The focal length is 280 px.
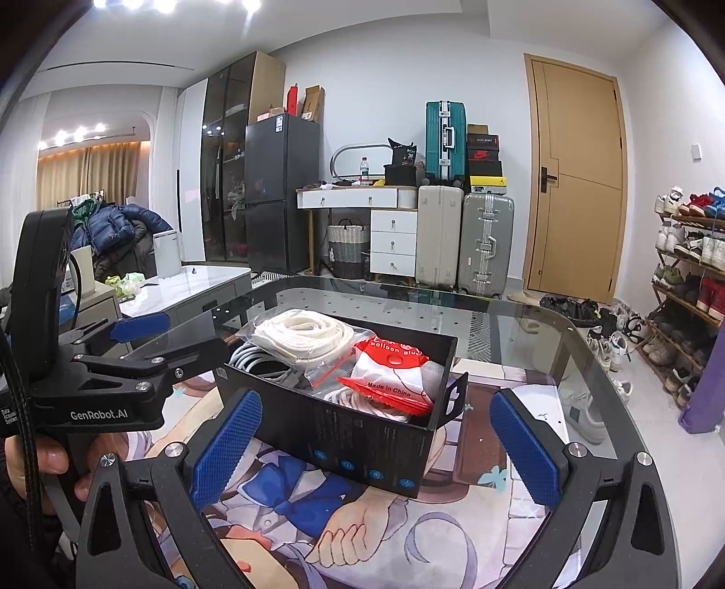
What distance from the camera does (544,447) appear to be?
0.211 feet

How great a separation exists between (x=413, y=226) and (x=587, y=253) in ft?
5.038

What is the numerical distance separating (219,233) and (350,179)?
154.1cm

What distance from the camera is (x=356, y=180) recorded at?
203.9 cm

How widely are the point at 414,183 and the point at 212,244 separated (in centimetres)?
225.7

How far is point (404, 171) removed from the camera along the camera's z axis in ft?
5.828

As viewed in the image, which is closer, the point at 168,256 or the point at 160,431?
the point at 160,431

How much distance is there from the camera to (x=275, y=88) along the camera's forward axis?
2.021 meters

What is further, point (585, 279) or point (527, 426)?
point (585, 279)

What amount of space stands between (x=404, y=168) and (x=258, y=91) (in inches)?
69.25

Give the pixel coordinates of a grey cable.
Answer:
[261, 358]

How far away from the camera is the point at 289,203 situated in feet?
6.879

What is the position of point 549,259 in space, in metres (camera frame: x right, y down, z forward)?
(1.453, -0.457, 1.974)

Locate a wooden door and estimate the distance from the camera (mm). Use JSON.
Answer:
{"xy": [573, 181], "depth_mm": 1652}

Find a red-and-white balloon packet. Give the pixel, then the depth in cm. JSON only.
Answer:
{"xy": [390, 376], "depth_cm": 17.4}

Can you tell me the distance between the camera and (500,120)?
66.16 inches

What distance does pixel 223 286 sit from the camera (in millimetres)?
966

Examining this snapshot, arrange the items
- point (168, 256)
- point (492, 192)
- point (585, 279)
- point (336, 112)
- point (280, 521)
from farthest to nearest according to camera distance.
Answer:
point (336, 112)
point (585, 279)
point (492, 192)
point (168, 256)
point (280, 521)

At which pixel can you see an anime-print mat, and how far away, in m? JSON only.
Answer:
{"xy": [354, 526], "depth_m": 0.142}

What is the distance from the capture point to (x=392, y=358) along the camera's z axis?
0.645 feet

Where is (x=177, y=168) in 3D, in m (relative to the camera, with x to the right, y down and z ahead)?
(-2.376, -1.735, 2.346)
